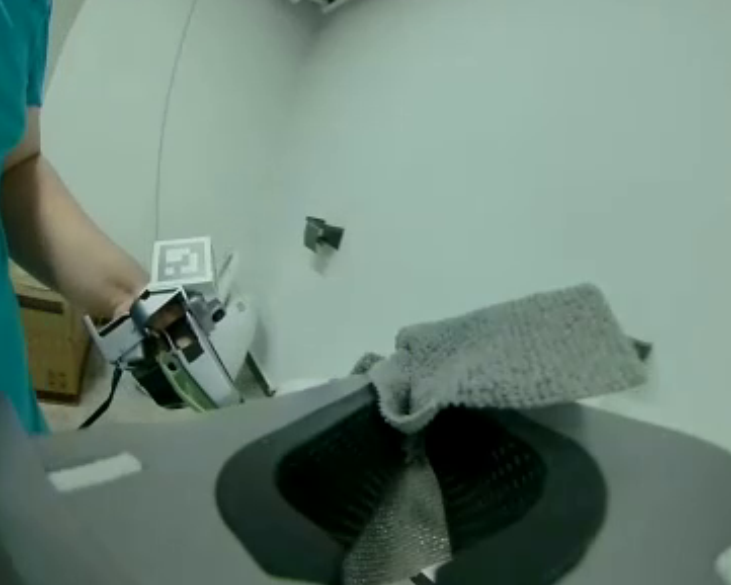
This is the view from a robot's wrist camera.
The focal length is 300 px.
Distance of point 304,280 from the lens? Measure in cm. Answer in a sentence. Measured from the camera, point 304,280 is 153.5 centimeters away.
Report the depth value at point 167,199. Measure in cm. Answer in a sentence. Measured from the camera, point 167,199 is 182.3 centimeters away.
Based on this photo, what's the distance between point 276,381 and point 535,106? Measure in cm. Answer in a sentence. A straight line from point 276,381 to point 535,106 would be 175.6 centimeters long.
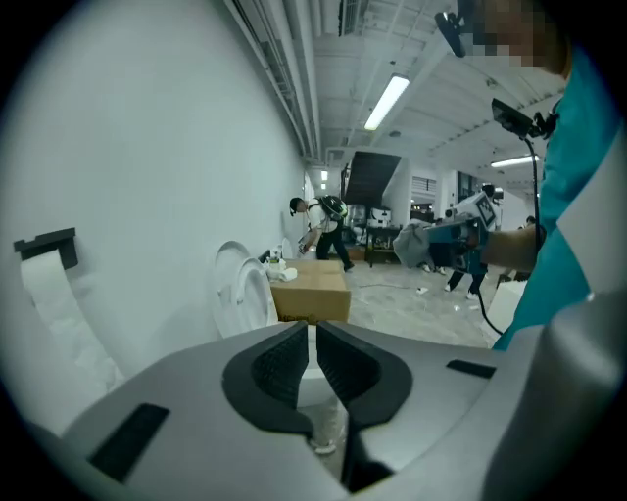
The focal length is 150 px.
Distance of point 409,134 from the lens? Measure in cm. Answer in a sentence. Measured from the camera, point 409,134 is 224.8 centimeters away.
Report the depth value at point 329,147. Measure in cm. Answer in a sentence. Measured from the camera, point 329,147 is 300.2 centimeters away.
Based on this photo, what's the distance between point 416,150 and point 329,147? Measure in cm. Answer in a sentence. A straight line from point 416,150 to point 329,147 would be 216.3 centimeters long.
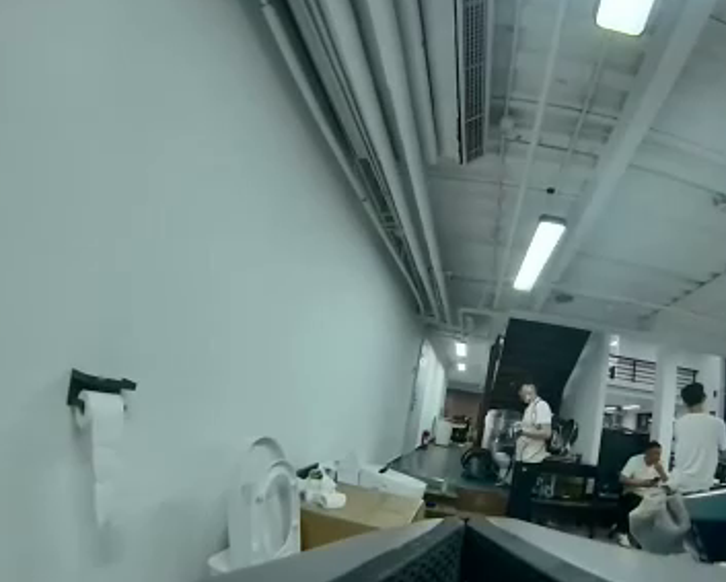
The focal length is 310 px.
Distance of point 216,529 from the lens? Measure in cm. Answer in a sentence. Measured from the camera, point 216,529 is 110.1 centimeters away.
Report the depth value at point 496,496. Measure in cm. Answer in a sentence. Measured from the camera, point 496,496 is 297.2 centimeters away.
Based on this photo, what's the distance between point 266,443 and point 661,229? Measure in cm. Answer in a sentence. A straight line from point 266,443 to point 661,229 would be 305.4 centimeters long.
